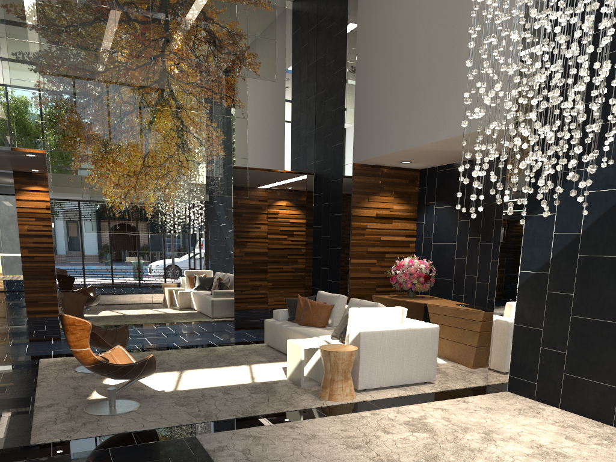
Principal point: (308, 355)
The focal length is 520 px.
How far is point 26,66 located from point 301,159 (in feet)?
14.3

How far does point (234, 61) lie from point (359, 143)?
2.15 m

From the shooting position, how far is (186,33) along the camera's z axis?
7167 mm

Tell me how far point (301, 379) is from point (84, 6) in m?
5.53

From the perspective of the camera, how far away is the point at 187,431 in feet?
14.1

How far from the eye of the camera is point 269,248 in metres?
12.3

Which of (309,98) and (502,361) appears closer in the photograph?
(502,361)

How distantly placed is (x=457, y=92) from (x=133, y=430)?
5.13 m

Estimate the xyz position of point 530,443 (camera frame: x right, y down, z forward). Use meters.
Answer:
(1.78, 0.70, 4.14)

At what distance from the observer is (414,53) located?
662 centimetres

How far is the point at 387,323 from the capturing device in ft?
18.8

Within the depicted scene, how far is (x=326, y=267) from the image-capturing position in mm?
9206

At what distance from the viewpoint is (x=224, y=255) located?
8943mm

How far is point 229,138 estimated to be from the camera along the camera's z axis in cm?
769

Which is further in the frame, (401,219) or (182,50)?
(401,219)

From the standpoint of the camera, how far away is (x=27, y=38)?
21.0 ft

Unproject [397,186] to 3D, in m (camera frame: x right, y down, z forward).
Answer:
(1.48, -2.79, 8.58)

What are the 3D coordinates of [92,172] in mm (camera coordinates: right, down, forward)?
(-2905, -2468, 7007)

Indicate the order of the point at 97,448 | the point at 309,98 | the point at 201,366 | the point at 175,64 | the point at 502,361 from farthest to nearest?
the point at 309,98
the point at 175,64
the point at 201,366
the point at 502,361
the point at 97,448

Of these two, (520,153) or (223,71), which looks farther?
(223,71)

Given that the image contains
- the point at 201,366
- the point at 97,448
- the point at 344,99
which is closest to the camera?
the point at 97,448

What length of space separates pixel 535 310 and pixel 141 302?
599 cm

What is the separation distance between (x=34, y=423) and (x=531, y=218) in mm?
5021
